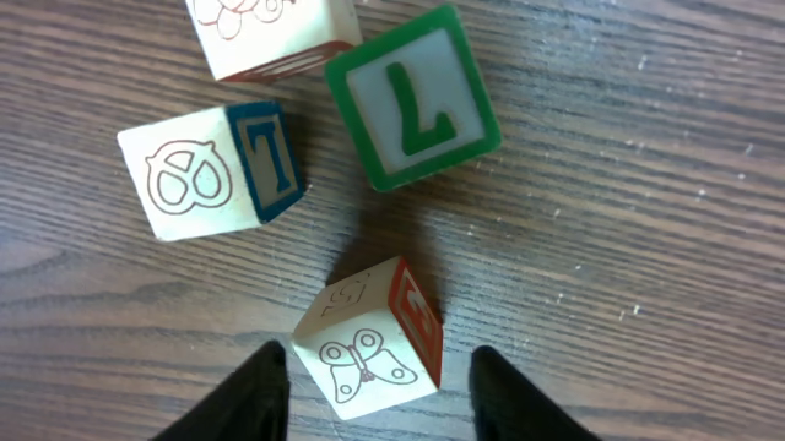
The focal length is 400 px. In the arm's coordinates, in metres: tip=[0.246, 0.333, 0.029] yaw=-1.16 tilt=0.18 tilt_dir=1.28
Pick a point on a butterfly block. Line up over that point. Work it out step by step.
Butterfly block: pixel (367, 349)
Going straight down, the gripper lands at: (390, 352)
Offset right in the image ≈ -0.006 m
Offset up in the image ≈ 0.001 m
Image right, in the arm's axes = (cos(yaw), sin(yaw)) = (cos(-1.16), sin(-1.16)) = (0.399, -0.917)
Image up, in the arm's axes = (-sin(yaw), cos(yaw)) = (0.917, 0.399)
Move = offset right × image right + offset up × image up = -0.006 × (0.399, -0.917) + 0.001 × (0.917, 0.399) = (-0.001, 0.006) m
New position = tip + move = (0.246, 0.333) + (-0.001, 0.006) = (0.245, 0.339) m
Length of the move = √((-0.001)² + 0.006²) = 0.006 m
Lined up already (within 0.02 m)? 0.006 < 0.02, so yes
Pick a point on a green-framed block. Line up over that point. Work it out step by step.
Green-framed block: pixel (411, 99)
Going straight down, the gripper lands at: (390, 352)
Offset right in the image ≈ 0.004 m
Offset up in the image ≈ 0.061 m
Image right, in the arm's axes = (cos(yaw), sin(yaw)) = (cos(-1.16), sin(-1.16)) = (0.399, -0.917)
Image up, in the arm's axes = (-sin(yaw), cos(yaw)) = (0.917, 0.399)
Move = offset right × image right + offset up × image up = 0.004 × (0.399, -0.917) + 0.061 × (0.917, 0.399) = (0.058, 0.021) m
New position = tip + move = (0.246, 0.333) + (0.058, 0.021) = (0.304, 0.354) m
Length of the move = √(0.058² + 0.021²) = 0.062 m
Lined up already (within 0.02 m)? 0.062 ≥ 0.02, so no
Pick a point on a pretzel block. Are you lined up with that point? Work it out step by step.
Pretzel block: pixel (195, 178)
Going straight down, the gripper lands at: (390, 352)
Offset right in the image ≈ -0.047 m
Offset up in the image ≈ 0.042 m
Image right, in the arm's axes = (cos(yaw), sin(yaw)) = (cos(-1.16), sin(-1.16)) = (0.399, -0.917)
Image up, in the arm's axes = (-sin(yaw), cos(yaw)) = (0.917, 0.399)
Move = offset right × image right + offset up × image up = -0.047 × (0.399, -0.917) + 0.042 × (0.917, 0.399) = (0.020, 0.060) m
New position = tip + move = (0.246, 0.333) + (0.020, 0.060) = (0.266, 0.393) m
Length of the move = √(0.020² + 0.060²) = 0.063 m
Lined up (within 0.02 m)? 0.063 ≥ 0.02, so no
